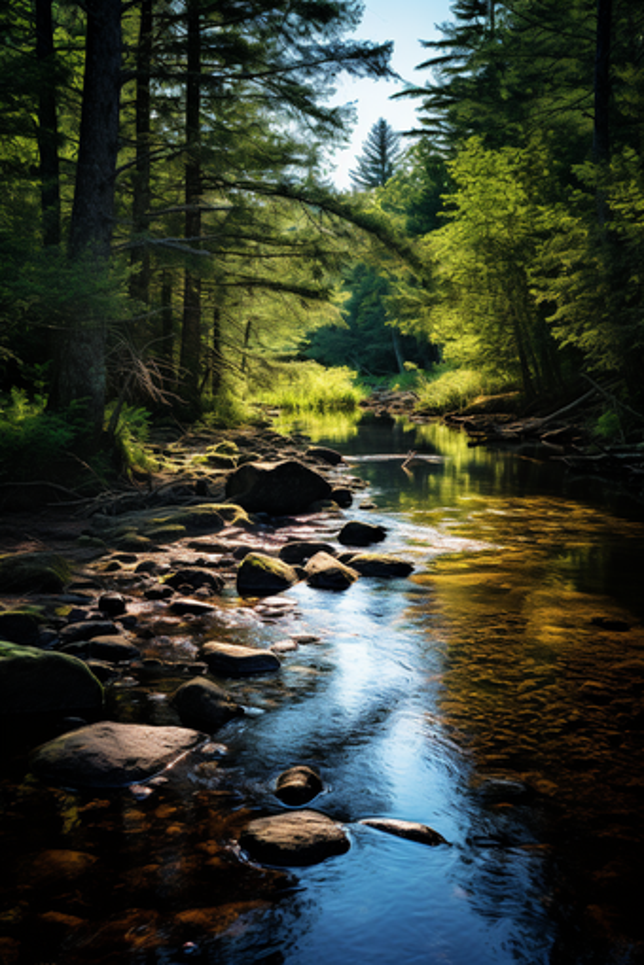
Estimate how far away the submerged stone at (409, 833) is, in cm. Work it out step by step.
Endpoints: (359, 820), (448, 842)
Physical size ~ 35.8 cm
Size in the image = sqrt((448 - 359)**2 + (842 - 820)**2) = 92 px
Focal length ~ 720 px
Depth = focal length * physical size / size in the image = 720 * 35.8 / 92 = 280.2 cm
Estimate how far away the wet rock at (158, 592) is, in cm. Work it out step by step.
Endpoints: (143, 592), (174, 592)
Physical size ~ 24.2 cm
Size in the image = 174 - 143 = 31 px
Depth = focal length * physical size / size in the image = 720 * 24.2 / 31 = 562.1 cm
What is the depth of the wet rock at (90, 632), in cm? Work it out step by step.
Endpoints: (59, 638), (119, 627)
Physical size ~ 40.2 cm
Size in the image = sqrt((119 - 59)**2 + (638 - 627)**2) = 61 px
Depth = focal length * physical size / size in the image = 720 * 40.2 / 61 = 474.5 cm
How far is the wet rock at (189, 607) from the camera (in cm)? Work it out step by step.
Endpoints: (168, 608), (215, 608)
Physical size ~ 35.2 cm
Size in the image = 215 - 168 = 47 px
Depth = focal length * physical size / size in the image = 720 * 35.2 / 47 = 539.2 cm
